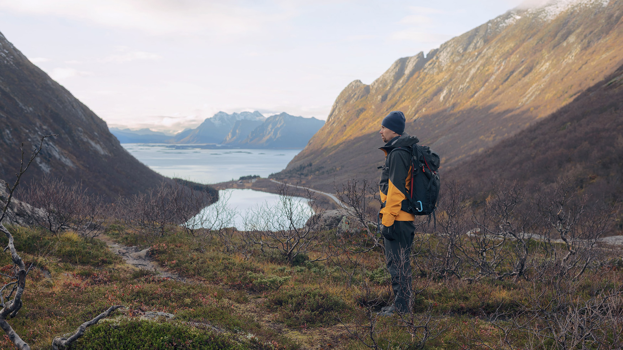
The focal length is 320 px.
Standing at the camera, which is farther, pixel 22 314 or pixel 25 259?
pixel 25 259

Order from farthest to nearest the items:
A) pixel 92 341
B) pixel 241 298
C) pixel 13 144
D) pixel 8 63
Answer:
1. pixel 8 63
2. pixel 13 144
3. pixel 241 298
4. pixel 92 341

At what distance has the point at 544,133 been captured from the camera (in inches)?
1603

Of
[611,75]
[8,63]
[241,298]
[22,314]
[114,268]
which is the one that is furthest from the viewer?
[8,63]

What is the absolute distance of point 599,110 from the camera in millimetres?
35031

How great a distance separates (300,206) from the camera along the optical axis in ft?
38.7

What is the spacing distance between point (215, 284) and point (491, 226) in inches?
481

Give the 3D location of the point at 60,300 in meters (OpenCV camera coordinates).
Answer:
(-4.29, 2.15, 5.42)

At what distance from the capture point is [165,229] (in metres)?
13.4

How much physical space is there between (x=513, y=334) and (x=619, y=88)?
4812 centimetres

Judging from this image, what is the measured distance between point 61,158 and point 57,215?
78.2 meters

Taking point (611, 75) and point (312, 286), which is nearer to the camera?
point (312, 286)

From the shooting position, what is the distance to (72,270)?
7250 millimetres

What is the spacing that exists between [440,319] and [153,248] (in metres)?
8.71

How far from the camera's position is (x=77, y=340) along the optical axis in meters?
3.65

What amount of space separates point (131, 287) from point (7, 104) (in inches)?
3644

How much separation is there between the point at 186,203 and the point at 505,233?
488 inches

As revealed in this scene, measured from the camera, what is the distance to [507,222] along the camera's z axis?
24.6 feet

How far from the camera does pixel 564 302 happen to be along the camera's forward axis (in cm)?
431

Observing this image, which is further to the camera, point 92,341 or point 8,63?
point 8,63

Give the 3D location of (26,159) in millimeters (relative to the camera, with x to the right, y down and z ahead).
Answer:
(-52925, -2919, 58750)

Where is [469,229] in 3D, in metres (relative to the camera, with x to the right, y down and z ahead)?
(5.94, 2.05, 11.95)

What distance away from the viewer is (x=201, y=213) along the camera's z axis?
1666cm
